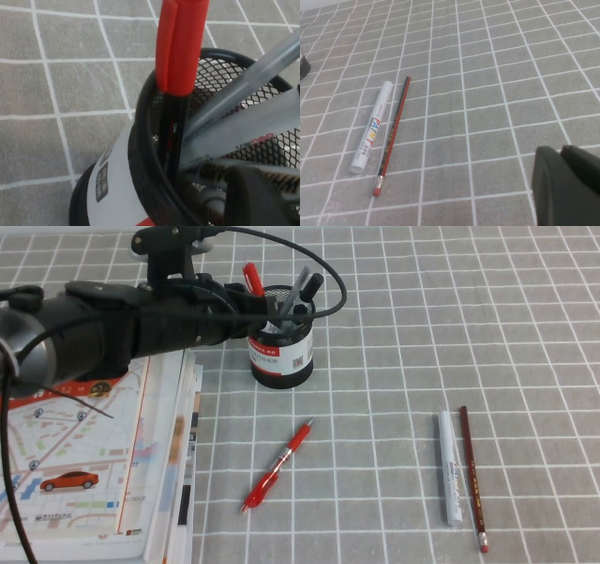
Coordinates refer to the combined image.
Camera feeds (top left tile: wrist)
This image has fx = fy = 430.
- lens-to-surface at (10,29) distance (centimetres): 27.6
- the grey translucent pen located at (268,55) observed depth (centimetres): 18.6
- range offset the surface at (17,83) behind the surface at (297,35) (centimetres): 7.8
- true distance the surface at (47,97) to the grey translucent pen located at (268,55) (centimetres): 13.7
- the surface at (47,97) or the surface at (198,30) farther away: surface at (47,97)
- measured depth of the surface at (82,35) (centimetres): 30.2
